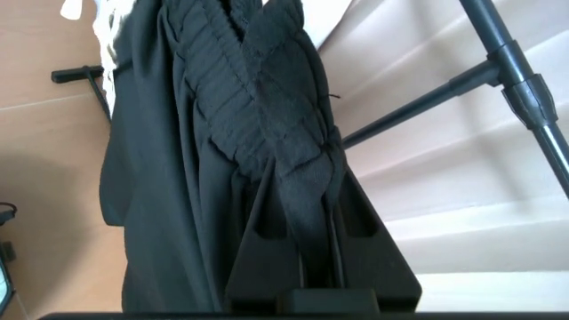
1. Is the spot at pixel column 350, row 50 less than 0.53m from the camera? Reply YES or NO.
NO
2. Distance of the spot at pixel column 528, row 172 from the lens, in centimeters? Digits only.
50.6
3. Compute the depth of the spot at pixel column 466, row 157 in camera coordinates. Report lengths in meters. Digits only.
0.578
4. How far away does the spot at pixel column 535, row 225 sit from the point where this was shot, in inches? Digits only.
20.7
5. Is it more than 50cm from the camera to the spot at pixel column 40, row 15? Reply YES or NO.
YES
